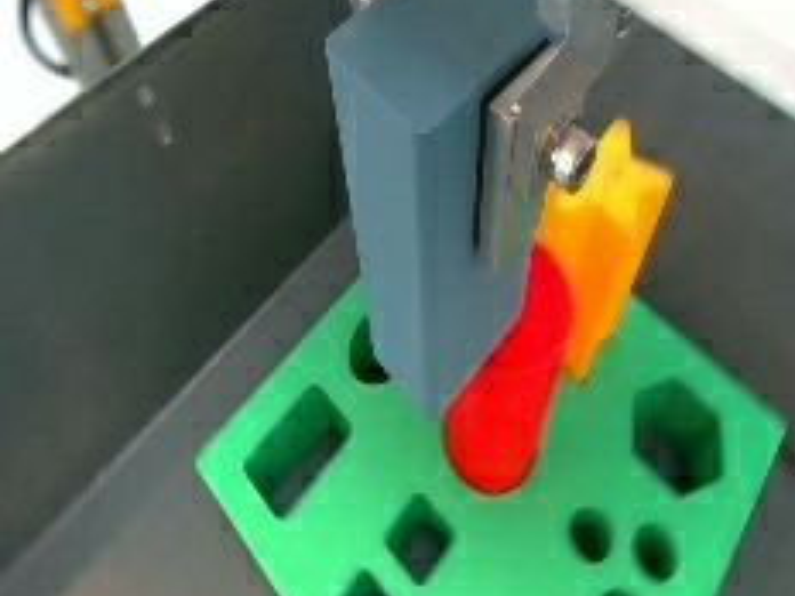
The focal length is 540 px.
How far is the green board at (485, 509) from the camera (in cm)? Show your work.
True size ~ 27.3 cm
Opposite edges: (215, 496), (746, 522)
Size in the image = sqrt((746 - 215)**2 + (522 - 496)**2) = 532 px
Distance from the camera = focal length * true size / size in the image = 540 * 27.3 / 532 = 27.7 cm
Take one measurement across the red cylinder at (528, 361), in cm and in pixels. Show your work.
True size ~ 10.4 cm
Opposite edges: (467, 484), (566, 285)
Size in the image = sqrt((566 - 467)**2 + (484 - 285)**2) = 222 px
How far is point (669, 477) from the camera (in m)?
0.328
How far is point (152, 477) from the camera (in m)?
0.333
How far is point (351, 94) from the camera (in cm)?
11.9
